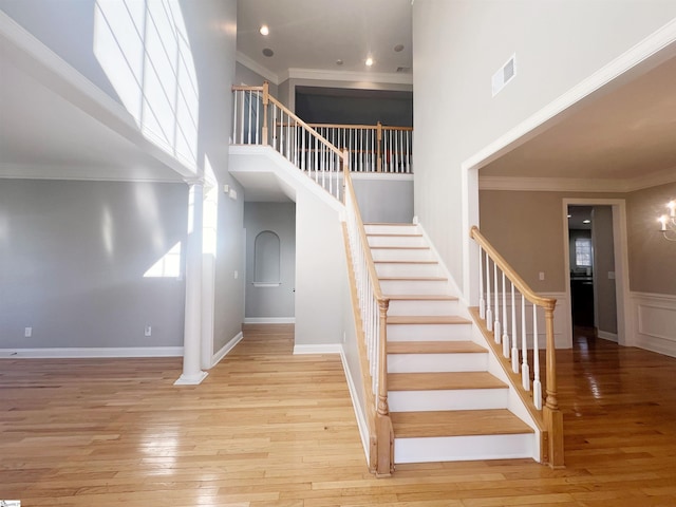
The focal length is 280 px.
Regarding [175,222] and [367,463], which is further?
[175,222]

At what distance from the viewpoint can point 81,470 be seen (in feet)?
5.99

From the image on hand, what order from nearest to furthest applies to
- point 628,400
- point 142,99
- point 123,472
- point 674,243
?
1. point 123,472
2. point 142,99
3. point 628,400
4. point 674,243

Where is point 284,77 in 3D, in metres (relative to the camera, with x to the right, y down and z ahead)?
(-1.25, -4.12, 6.61)

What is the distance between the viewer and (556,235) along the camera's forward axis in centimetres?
440

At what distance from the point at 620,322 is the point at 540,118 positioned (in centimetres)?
468

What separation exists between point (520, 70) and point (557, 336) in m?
4.00

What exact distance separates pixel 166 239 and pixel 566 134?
5.12 meters

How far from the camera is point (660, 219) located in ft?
13.0

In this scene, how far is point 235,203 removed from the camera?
15.1 ft

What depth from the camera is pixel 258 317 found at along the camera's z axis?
632 centimetres

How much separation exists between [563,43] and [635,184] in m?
4.21

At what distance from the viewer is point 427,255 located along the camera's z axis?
145 inches

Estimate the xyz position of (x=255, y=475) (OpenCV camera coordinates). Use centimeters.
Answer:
(-52, 140, 178)

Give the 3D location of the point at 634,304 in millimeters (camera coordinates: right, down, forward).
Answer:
(4703, 813, 4473)

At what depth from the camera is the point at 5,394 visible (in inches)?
114

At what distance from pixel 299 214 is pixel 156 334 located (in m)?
2.77

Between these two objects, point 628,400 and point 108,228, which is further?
point 108,228

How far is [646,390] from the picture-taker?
2924 mm

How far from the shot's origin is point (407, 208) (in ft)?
17.0

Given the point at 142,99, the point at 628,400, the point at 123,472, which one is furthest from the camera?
the point at 628,400

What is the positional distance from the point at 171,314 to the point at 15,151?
2716 mm
